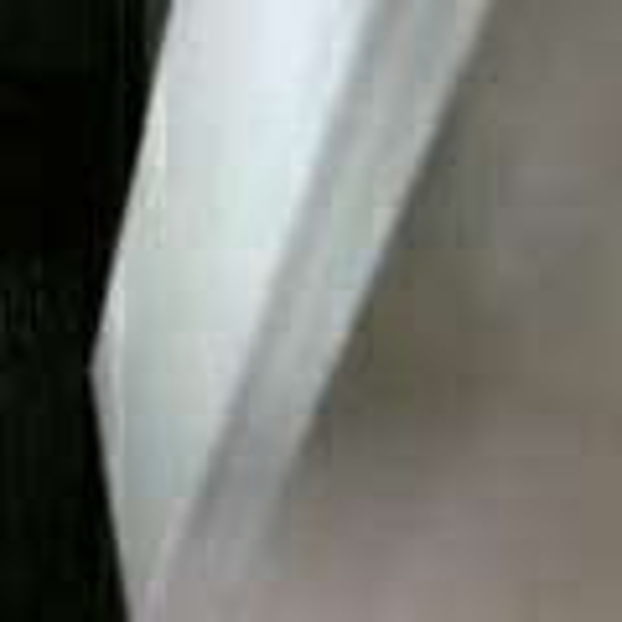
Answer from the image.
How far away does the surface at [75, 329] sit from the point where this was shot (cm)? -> I'd estimate 14 cm.
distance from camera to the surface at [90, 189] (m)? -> Roughly 0.13 m from the viewpoint.
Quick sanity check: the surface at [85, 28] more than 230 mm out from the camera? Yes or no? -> no
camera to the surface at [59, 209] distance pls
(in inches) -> 5 in, roughly.
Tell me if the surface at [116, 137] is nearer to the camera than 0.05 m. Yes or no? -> no
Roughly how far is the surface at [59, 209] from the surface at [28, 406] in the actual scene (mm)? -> The distance is about 40 mm.
